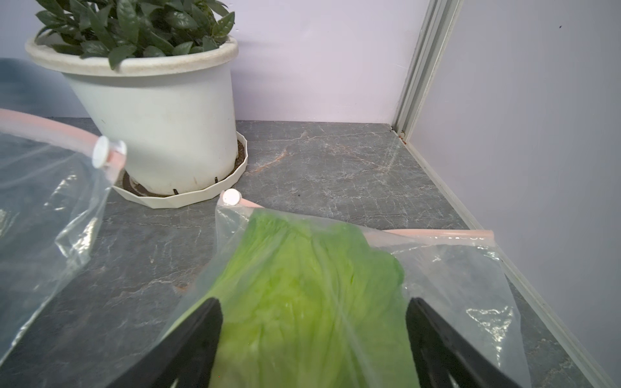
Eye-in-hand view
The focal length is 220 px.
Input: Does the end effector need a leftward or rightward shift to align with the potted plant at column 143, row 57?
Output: left
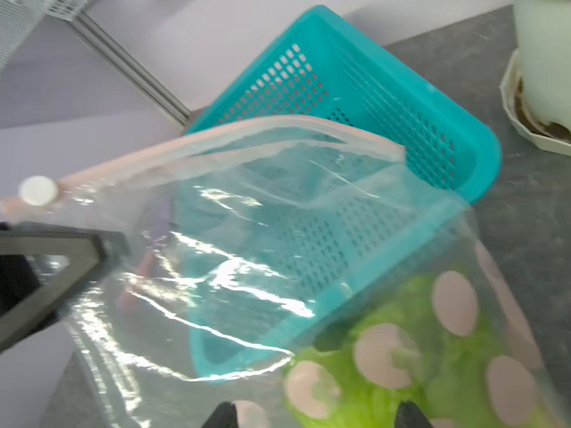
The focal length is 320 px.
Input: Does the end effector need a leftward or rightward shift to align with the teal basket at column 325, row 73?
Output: right
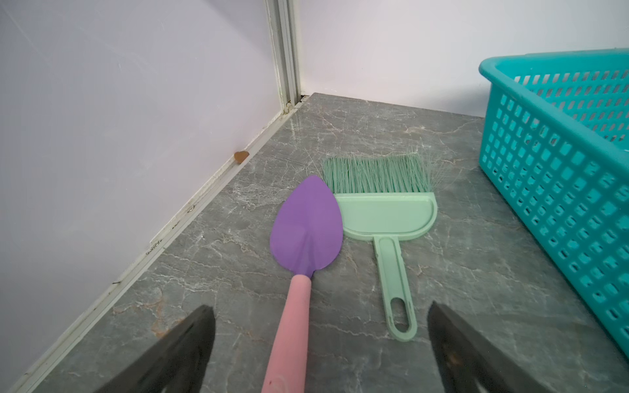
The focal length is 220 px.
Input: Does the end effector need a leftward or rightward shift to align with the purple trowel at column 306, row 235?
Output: left
